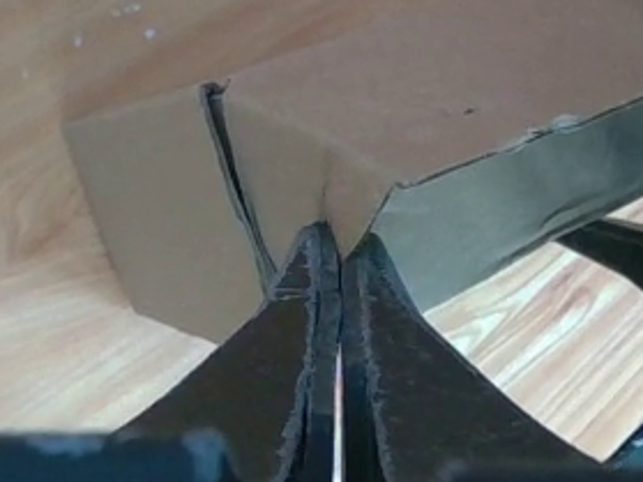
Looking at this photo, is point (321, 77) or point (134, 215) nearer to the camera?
point (321, 77)

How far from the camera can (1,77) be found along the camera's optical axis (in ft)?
0.76

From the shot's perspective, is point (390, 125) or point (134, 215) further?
point (134, 215)

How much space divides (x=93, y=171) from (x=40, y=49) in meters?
0.03

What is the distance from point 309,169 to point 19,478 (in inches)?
4.44

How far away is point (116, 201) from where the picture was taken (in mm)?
225

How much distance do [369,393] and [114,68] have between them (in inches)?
6.85

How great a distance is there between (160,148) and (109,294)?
72 mm

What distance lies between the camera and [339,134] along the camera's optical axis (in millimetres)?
138

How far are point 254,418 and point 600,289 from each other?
273mm

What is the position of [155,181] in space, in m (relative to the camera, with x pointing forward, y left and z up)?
(0.199, 0.033, 0.012)

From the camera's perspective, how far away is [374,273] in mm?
123

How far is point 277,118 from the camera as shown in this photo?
0.15m

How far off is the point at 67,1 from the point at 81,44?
0.01 meters

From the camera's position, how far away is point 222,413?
8.3cm

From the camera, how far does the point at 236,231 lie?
176 millimetres

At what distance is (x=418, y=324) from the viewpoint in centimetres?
10.6

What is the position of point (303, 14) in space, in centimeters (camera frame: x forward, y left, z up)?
(26.7, 0.5, 6.2)

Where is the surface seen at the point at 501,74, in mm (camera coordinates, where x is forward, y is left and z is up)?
(152, -28, 26)

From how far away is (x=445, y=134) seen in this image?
13.9 centimetres
